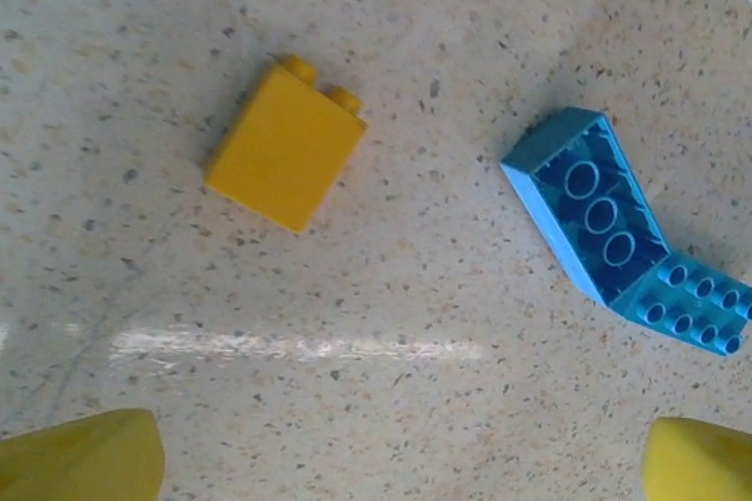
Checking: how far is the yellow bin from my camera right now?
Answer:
No yellow bin in view, so I can't say.
